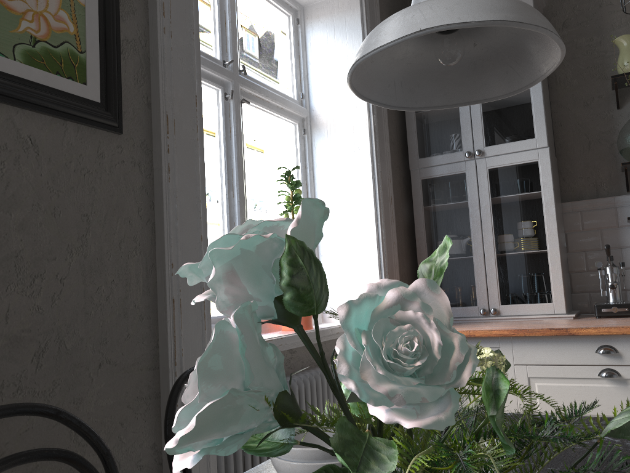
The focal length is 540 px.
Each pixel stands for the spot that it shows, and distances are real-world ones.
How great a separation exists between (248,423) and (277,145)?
9.35 meters

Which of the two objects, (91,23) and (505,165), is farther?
(505,165)

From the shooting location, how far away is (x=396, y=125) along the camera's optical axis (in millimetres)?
3383

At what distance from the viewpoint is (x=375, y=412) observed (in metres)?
0.24

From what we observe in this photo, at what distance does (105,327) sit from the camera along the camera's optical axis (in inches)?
54.0

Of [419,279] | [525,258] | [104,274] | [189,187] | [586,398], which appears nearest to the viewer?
[419,279]

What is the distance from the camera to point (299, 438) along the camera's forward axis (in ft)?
3.04

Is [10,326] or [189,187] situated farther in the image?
[189,187]

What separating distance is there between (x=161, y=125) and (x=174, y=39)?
298 millimetres

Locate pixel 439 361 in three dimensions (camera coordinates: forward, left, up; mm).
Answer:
(245, -45, -56)

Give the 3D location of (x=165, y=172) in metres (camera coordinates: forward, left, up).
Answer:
(1.56, 0.50, 0.18)

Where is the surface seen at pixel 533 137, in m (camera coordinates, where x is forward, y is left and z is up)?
(3.01, -1.08, 0.55)

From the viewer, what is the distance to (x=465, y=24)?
79cm

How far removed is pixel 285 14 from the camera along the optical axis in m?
3.16

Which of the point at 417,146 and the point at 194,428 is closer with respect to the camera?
the point at 194,428

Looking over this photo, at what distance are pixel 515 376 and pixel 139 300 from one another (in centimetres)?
180

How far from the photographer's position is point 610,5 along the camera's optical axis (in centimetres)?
323

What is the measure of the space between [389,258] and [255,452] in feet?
8.76

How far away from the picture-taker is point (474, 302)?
311cm

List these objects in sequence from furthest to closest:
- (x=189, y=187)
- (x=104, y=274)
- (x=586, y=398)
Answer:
(x=586, y=398) → (x=189, y=187) → (x=104, y=274)

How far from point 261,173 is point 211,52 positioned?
2003 mm

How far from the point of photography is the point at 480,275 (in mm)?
3093

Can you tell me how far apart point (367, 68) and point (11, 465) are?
0.95 metres
